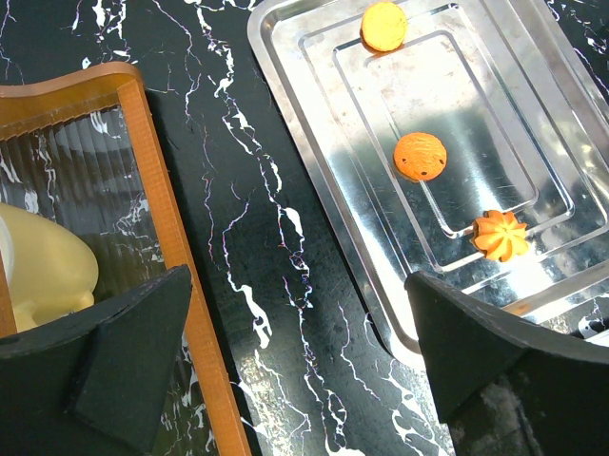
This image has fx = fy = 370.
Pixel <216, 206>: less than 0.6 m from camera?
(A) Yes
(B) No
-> (A)
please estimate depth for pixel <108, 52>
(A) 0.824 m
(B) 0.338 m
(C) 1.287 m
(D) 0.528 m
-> (B)
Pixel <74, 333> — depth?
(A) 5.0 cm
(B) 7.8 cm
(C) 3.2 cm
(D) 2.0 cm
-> (B)
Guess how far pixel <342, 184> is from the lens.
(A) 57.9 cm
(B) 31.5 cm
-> (B)
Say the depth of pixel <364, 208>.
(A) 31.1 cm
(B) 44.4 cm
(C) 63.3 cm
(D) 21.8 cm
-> (A)
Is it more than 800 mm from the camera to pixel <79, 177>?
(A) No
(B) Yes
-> (A)
